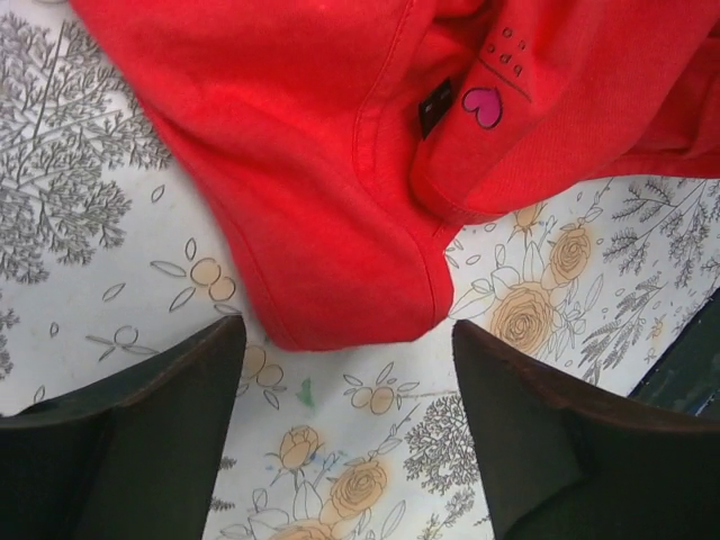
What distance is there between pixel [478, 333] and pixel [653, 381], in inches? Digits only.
8.6

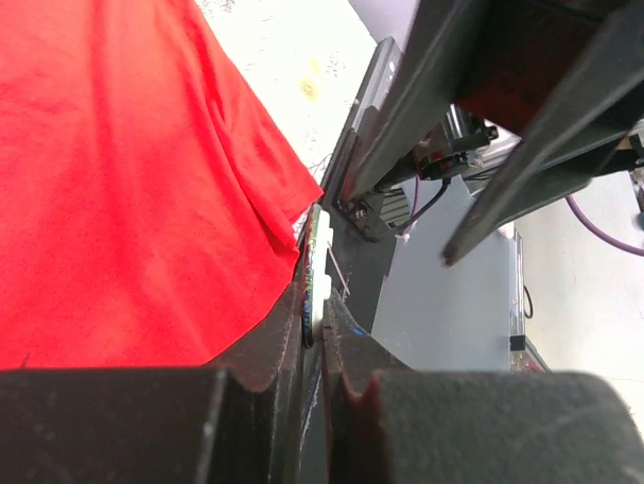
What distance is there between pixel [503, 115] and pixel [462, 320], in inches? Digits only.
19.6

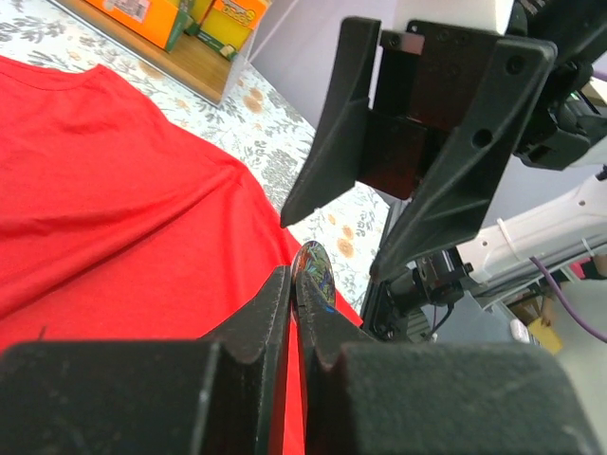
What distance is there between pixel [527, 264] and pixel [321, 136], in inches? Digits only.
28.3

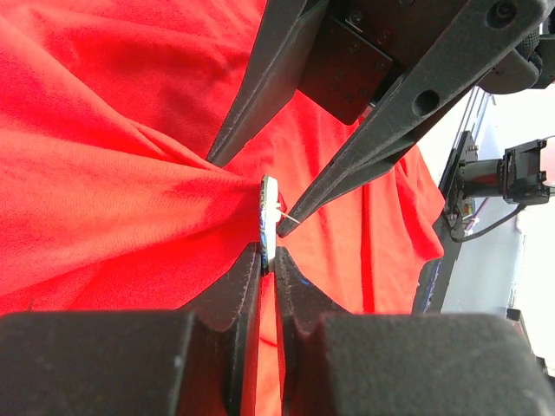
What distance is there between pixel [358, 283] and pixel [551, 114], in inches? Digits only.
27.5

